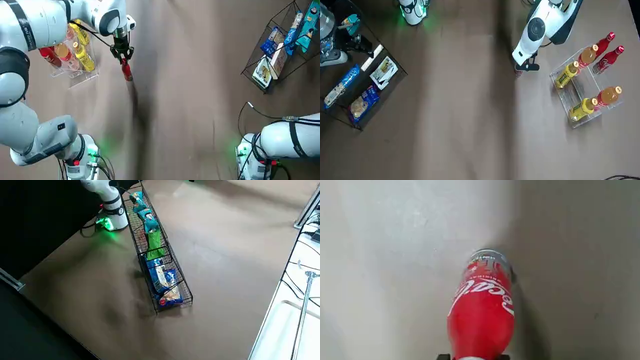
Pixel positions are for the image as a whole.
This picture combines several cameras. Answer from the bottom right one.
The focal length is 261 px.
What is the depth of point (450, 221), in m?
0.278
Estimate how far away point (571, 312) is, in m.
0.309
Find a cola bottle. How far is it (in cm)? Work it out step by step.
Location: (480, 315)
Edges: (449, 335), (510, 336)
Size in the image = sqrt((510 - 449)^2 + (336 - 335)^2) = 61 px
Real size ≈ 4.3 cm
Distance from the camera = focal length * real size / size in the image = 261 * 4.3 / 61 = 18.4 cm
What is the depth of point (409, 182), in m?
0.265
